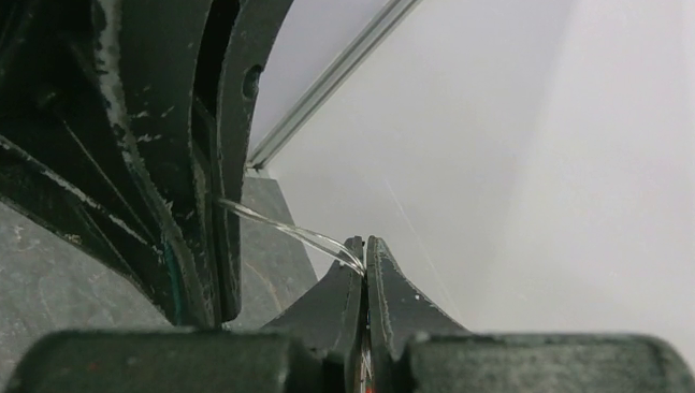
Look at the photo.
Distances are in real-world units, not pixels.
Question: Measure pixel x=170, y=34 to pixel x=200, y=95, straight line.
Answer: ~2.4 centimetres

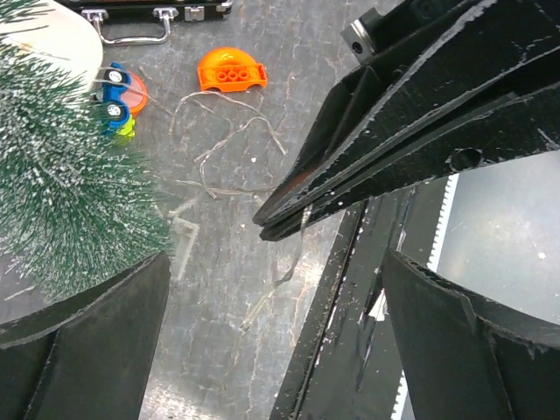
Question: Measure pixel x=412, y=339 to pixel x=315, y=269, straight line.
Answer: ~40.0 centimetres

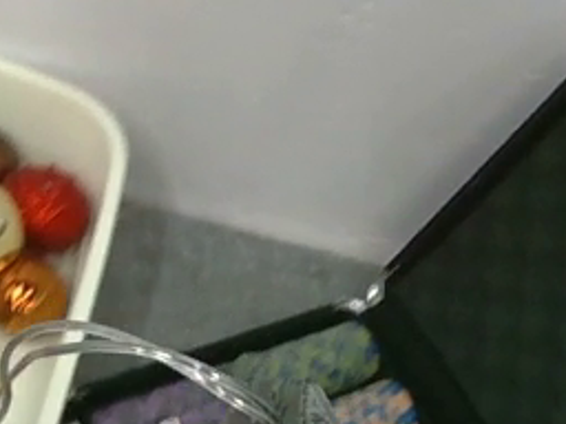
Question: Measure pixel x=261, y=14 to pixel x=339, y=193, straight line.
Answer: ~14.4 centimetres

